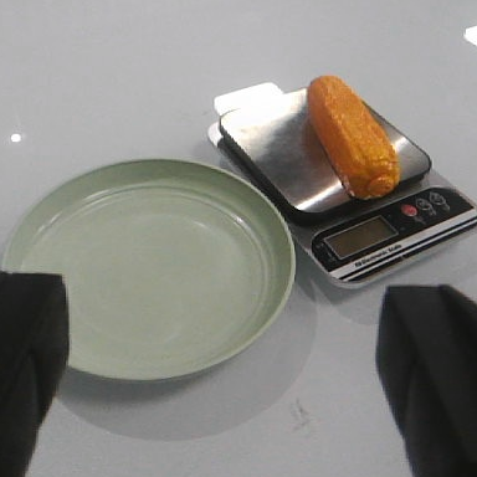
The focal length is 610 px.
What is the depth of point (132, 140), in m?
0.56
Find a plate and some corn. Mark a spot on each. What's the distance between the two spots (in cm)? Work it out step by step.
Plate: pixel (172, 254), depth ≈ 44.6 cm
Corn: pixel (359, 149), depth ≈ 43.7 cm
Difference across the image ≈ 15.5 cm
Depth difference = 44.6 − 43.7 = 0.9 cm
Distance = √(difference across the image² + depth difference²) = √(15.5² + 0.9²) = 15.5 cm
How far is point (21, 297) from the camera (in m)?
0.10
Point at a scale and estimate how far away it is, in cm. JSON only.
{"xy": [359, 241], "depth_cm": 44.1}
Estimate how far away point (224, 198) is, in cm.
48.0
